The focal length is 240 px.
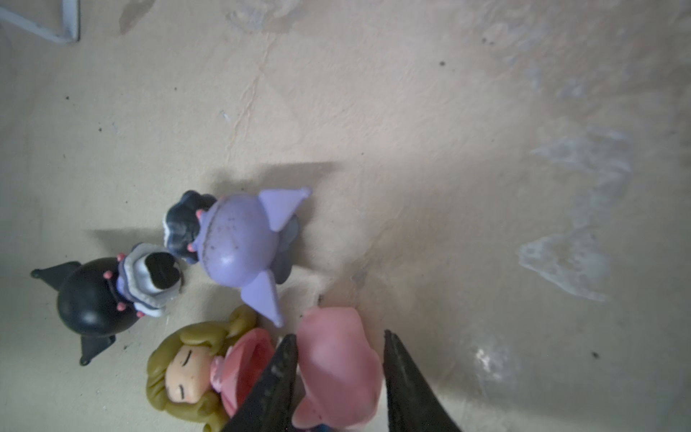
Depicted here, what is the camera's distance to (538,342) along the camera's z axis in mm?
96

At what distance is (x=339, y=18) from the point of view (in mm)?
111

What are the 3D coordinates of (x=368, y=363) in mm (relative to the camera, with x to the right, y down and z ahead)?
(10, 54, 93)

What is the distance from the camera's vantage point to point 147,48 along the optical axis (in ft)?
0.454

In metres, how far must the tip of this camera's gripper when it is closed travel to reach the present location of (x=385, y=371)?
0.019

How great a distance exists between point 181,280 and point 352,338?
10.1cm

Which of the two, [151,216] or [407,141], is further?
[151,216]

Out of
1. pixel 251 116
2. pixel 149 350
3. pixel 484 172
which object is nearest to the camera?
pixel 484 172

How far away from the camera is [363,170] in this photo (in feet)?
0.363

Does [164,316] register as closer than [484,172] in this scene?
No

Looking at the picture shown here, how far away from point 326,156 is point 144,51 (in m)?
0.124

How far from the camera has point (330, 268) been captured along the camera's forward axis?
116mm

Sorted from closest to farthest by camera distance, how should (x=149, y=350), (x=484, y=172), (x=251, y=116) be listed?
1. (x=484, y=172)
2. (x=251, y=116)
3. (x=149, y=350)

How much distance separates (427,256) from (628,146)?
79 millimetres

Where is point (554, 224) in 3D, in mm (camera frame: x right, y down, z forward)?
(82, 4, 94)

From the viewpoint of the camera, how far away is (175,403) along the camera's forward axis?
101mm

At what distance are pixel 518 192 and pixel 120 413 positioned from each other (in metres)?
0.252

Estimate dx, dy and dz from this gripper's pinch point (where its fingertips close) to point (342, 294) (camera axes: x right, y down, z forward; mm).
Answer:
(1, -14, 21)

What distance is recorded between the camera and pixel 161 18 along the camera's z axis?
135mm

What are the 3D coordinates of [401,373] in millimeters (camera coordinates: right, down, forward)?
(18, 45, 73)

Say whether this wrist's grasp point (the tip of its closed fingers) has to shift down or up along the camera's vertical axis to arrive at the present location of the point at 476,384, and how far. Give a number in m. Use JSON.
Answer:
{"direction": "down", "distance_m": 0.017}

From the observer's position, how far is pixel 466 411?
104mm

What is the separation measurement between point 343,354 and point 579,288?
0.302 feet

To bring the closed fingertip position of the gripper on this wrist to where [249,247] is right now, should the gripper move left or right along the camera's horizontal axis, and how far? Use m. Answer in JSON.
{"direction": "left", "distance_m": 0.034}

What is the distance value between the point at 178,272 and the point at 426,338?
129 millimetres

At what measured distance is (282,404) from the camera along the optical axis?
0.071 meters
